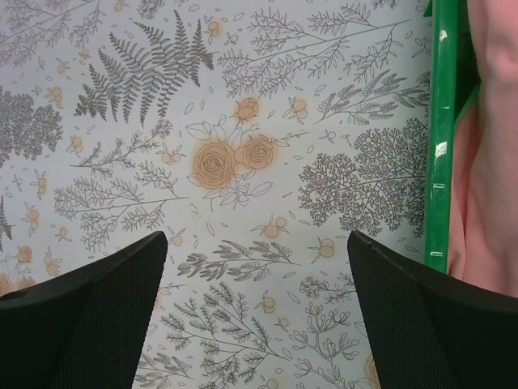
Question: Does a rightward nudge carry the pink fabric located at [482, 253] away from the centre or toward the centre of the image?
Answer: away from the centre

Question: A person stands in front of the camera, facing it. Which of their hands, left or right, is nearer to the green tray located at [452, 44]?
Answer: left

